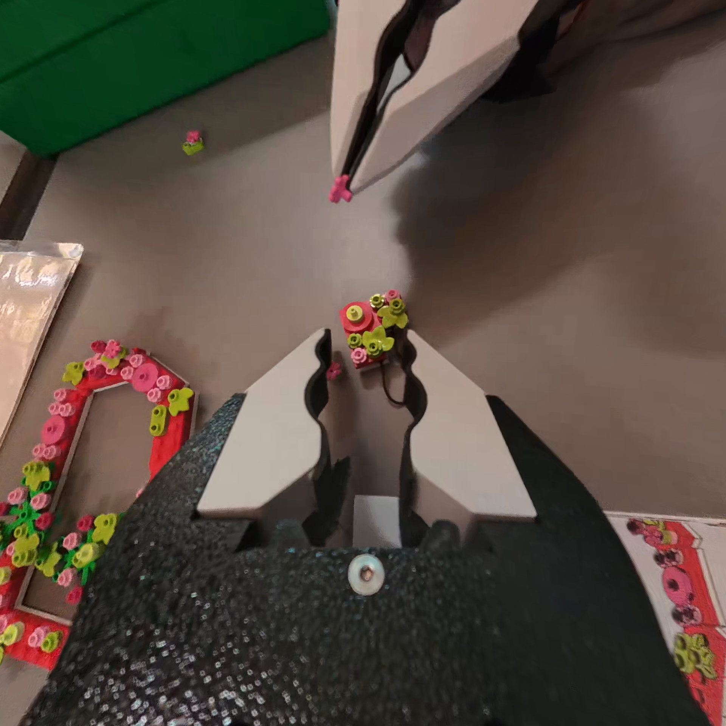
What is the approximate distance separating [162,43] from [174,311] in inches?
7.49

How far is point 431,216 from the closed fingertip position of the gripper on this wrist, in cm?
7.9

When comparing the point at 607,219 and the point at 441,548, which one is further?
the point at 607,219

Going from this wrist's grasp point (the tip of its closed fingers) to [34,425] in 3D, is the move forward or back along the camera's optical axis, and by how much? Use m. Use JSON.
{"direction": "forward", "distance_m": 0.039}

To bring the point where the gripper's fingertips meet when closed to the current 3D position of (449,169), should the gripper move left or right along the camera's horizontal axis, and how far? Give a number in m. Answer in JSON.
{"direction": "right", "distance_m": 0.049}

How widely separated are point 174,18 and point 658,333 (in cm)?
33.7

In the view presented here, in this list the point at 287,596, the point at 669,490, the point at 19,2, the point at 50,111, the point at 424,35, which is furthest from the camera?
the point at 50,111

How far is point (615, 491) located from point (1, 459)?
331 millimetres

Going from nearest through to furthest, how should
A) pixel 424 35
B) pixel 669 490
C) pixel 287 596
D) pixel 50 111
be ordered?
pixel 287 596, pixel 669 490, pixel 424 35, pixel 50 111

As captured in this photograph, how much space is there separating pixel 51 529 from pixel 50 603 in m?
0.036

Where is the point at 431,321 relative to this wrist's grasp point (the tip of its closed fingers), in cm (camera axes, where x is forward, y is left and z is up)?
(0.2, -3.5, 0.6)

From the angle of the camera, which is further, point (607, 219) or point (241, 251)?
point (241, 251)

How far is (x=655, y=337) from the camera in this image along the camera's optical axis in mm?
131

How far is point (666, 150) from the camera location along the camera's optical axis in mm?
150

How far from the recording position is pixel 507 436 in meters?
0.080

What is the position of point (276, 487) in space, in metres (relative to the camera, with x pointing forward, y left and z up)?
(0.067, 0.019, -0.027)

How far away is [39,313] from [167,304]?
10.2 centimetres

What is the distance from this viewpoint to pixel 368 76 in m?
0.093

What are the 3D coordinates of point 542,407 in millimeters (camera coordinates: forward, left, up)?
(133, -78, -19)

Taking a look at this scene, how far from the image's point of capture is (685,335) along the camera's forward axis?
5.06 inches

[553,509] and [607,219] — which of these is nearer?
[553,509]

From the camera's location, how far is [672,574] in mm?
109

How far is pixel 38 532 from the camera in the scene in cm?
15.6

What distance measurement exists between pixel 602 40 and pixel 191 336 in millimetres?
293

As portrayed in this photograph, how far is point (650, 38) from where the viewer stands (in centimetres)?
16.9

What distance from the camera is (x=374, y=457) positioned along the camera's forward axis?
14.3 centimetres

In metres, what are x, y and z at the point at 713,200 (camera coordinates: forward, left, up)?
(0.140, -0.161, 0.075)
